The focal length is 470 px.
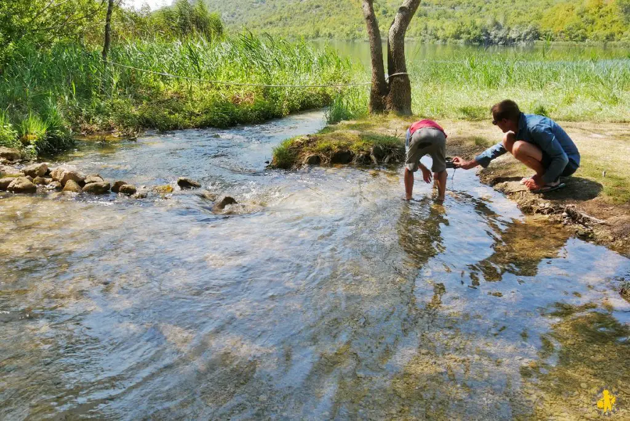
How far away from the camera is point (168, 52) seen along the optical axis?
13172 mm

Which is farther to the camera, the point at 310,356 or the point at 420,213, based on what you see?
the point at 420,213

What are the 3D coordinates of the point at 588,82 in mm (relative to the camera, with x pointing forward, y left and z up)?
(11289, -6571, 3082)

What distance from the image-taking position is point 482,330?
326 centimetres

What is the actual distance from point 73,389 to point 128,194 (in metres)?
4.00

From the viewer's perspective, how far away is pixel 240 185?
682cm

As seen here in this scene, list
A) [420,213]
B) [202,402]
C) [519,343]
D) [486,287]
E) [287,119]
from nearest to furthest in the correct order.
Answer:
1. [202,402]
2. [519,343]
3. [486,287]
4. [420,213]
5. [287,119]

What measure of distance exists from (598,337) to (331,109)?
8.62m

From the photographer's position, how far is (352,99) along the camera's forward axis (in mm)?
12055

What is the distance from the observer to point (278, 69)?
1380 centimetres

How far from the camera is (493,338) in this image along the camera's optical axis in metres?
3.15

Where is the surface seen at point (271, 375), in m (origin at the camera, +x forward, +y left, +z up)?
(2.81, 0.26, -0.99)

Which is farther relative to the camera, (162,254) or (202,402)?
(162,254)

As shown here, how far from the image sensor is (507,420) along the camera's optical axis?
241cm

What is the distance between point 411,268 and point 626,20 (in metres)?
50.2

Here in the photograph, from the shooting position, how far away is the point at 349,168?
748 centimetres

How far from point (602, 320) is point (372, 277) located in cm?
172

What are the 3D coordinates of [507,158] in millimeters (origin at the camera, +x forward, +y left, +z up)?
(7227, -2957, 800)

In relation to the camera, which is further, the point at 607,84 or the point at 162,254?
the point at 607,84

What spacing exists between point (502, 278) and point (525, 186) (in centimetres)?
238

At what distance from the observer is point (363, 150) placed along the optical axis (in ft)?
25.5

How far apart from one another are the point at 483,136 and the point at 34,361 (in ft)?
24.6

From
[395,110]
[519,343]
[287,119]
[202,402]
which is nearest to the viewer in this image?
[202,402]
